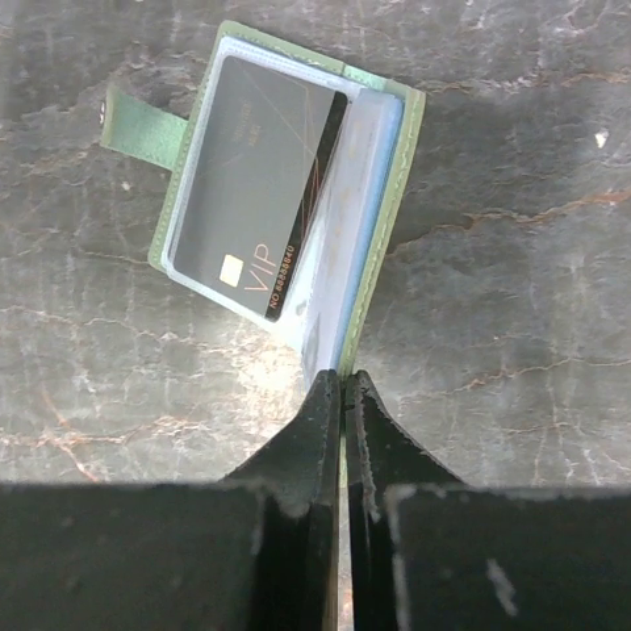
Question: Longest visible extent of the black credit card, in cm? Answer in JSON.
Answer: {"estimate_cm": 8.9}

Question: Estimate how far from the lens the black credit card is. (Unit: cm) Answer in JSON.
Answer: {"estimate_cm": 21.4}

